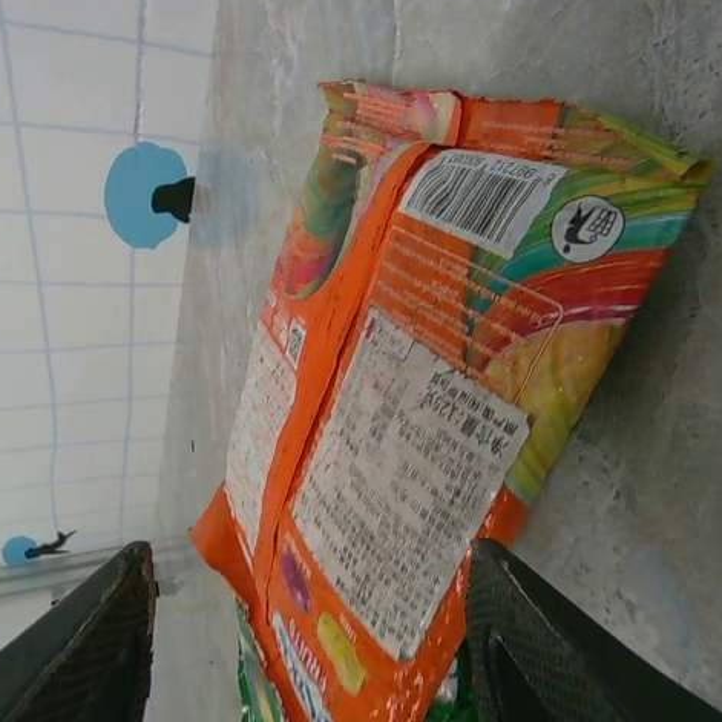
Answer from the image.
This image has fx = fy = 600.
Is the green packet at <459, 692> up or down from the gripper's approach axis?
down
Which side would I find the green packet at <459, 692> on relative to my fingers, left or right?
right
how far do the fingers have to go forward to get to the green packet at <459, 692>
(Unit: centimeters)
approx. 0.6 cm
